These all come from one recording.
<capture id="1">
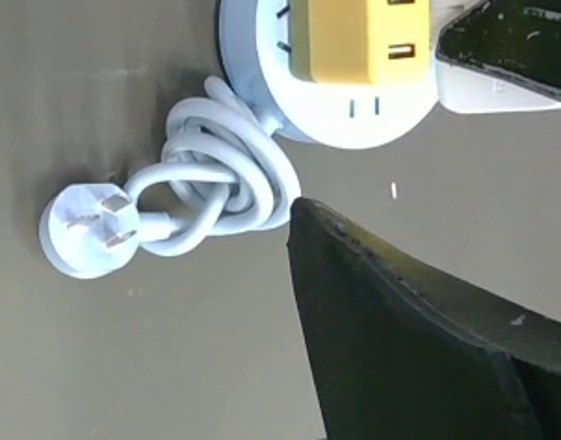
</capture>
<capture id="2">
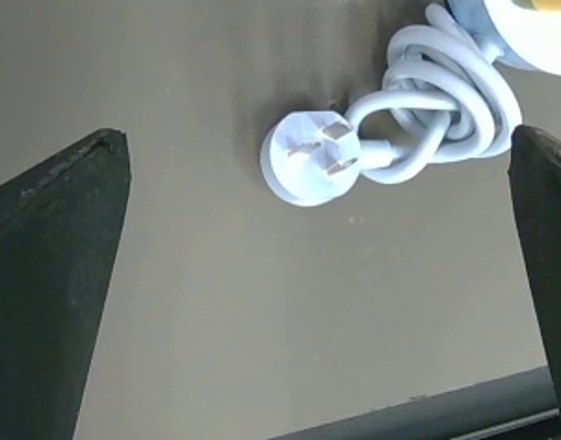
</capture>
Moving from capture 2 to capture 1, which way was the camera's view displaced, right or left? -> Right.
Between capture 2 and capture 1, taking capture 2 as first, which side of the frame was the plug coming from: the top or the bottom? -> The top.
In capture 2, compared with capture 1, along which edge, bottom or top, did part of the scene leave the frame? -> Top.
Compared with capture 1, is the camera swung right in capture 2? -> No.
